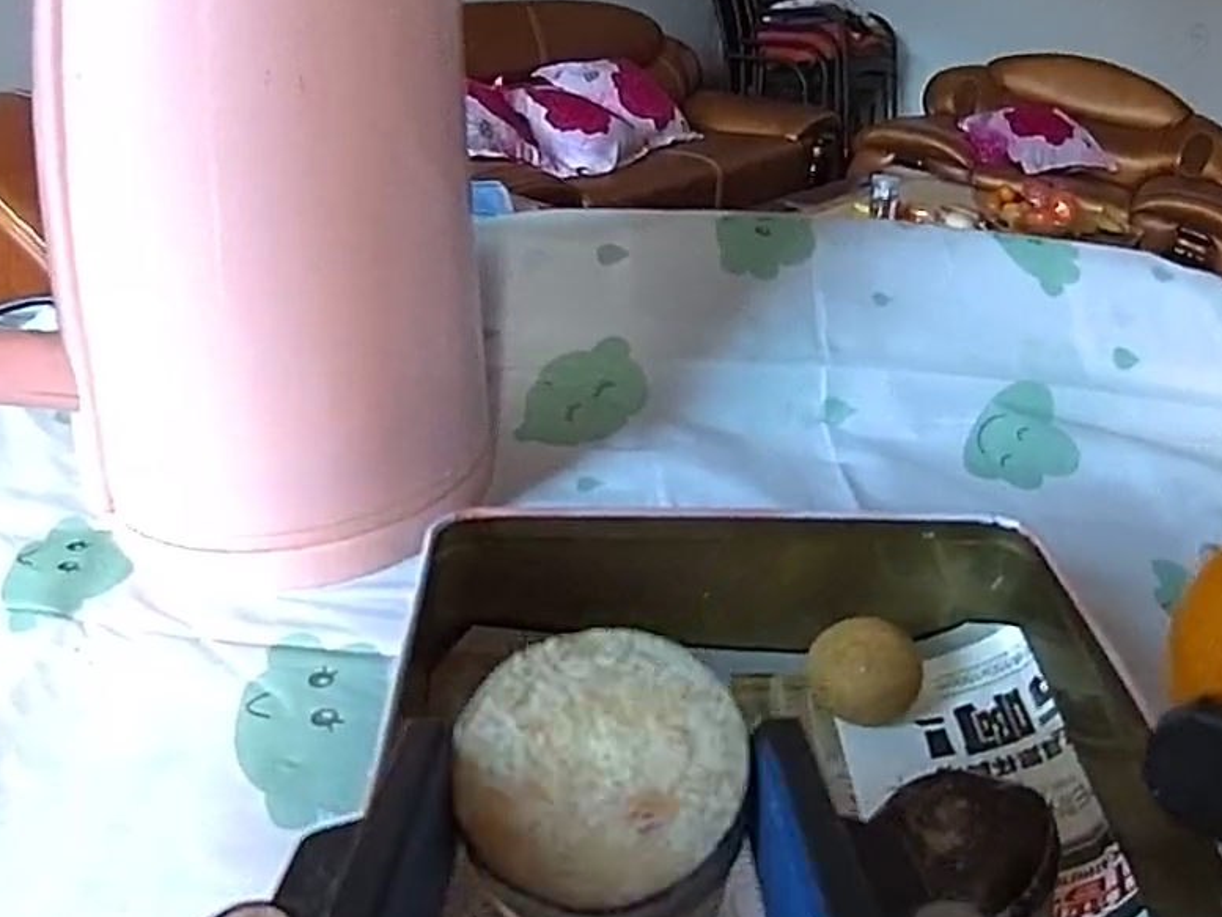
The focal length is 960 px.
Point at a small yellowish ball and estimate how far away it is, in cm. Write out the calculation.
Pixel: (867, 672)
Opposite edges: (864, 615), (864, 725)
Size in the image = 725 − 615 = 110 px
Physical size ≈ 2.6 cm
Distance from the camera = focal length × physical size / size in the image = 960 × 2.6 / 110 = 22.7 cm
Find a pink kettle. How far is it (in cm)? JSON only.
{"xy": [253, 153], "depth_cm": 22.2}
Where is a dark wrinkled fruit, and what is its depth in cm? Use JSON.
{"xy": [969, 845], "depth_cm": 16.1}
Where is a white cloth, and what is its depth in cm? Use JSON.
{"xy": [788, 389], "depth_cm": 37.7}
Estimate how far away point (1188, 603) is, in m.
0.11
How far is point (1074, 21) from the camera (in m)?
3.47
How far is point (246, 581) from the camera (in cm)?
27.2
